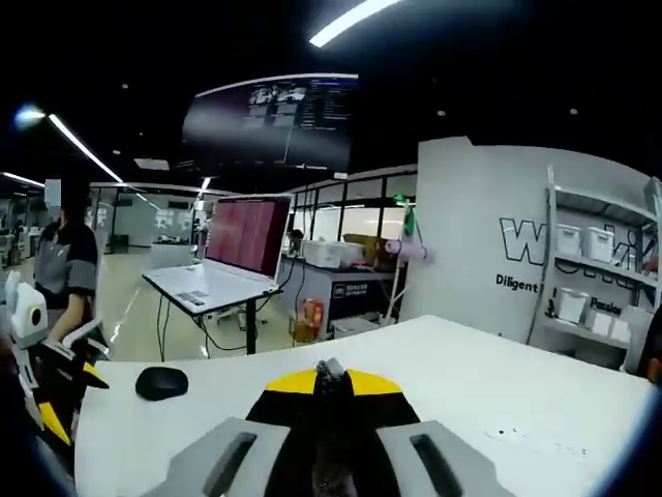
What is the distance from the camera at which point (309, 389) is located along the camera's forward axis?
3.38 inches

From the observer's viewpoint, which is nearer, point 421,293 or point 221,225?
point 221,225

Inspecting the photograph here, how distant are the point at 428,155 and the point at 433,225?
96.9cm

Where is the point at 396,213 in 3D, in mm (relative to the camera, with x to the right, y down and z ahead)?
(1058, -880, 3447)

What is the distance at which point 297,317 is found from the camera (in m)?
2.15

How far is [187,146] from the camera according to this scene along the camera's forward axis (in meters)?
0.53

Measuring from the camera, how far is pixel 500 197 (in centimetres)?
184.6

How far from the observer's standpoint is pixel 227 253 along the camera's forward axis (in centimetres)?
61.9

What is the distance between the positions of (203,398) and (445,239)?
265.5 cm

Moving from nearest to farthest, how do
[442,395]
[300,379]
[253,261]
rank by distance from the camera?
1. [300,379]
2. [442,395]
3. [253,261]

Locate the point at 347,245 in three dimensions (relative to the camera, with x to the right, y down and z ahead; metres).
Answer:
(0.153, -0.226, 2.350)

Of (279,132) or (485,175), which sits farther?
(485,175)

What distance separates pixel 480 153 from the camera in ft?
6.36

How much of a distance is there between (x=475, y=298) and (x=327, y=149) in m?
2.37

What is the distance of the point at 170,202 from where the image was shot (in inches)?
183.87

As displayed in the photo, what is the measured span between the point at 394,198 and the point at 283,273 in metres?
2.15

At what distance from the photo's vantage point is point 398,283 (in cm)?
270.6
